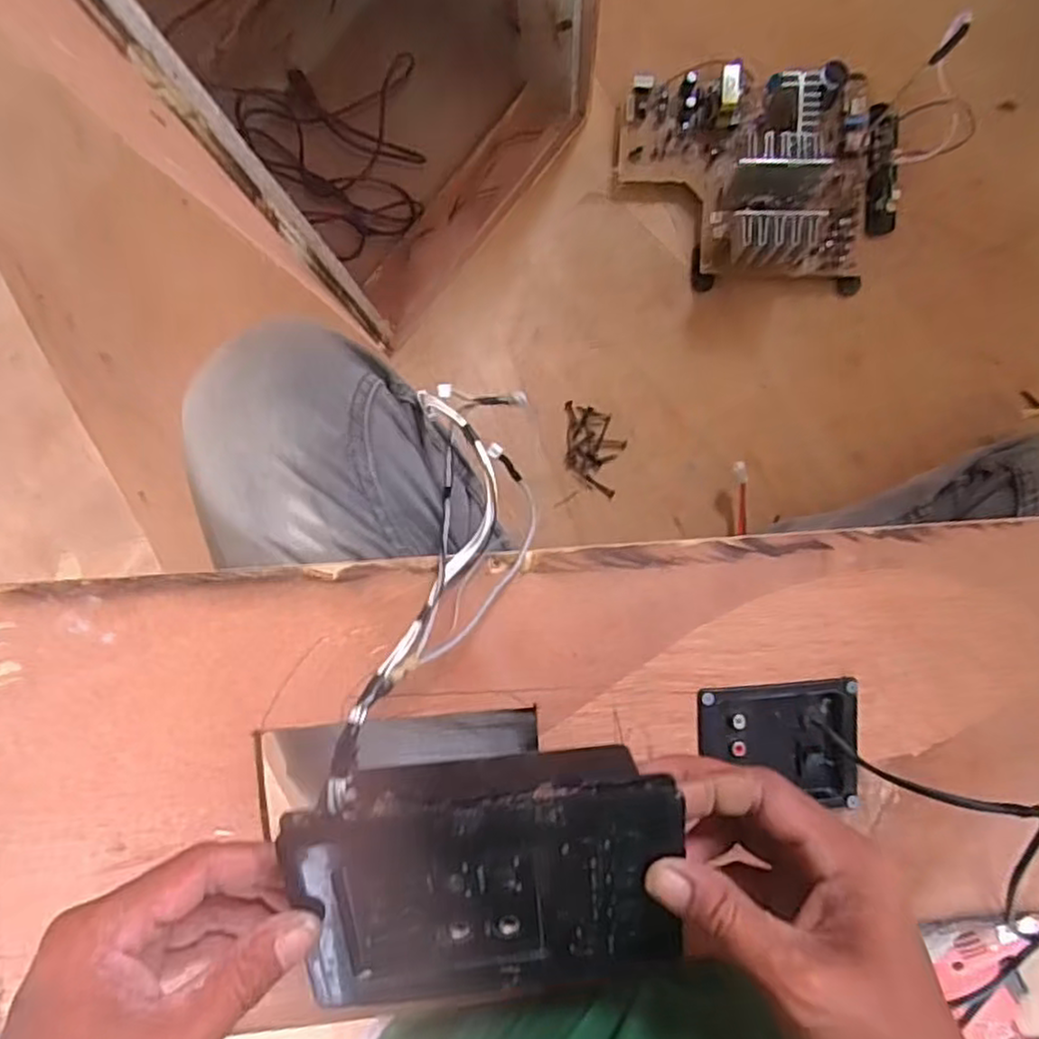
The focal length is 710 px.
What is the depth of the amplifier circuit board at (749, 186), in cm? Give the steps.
Edges: (613, 174), (899, 175)
Actual span ≈ 22.0 cm
Apparent span = √((899 − 613)² + (175 − 174)²) = 286 px
Depth = focal length × actual span / apparent span = 710 × 22.0 / 286 = 54.6 cm
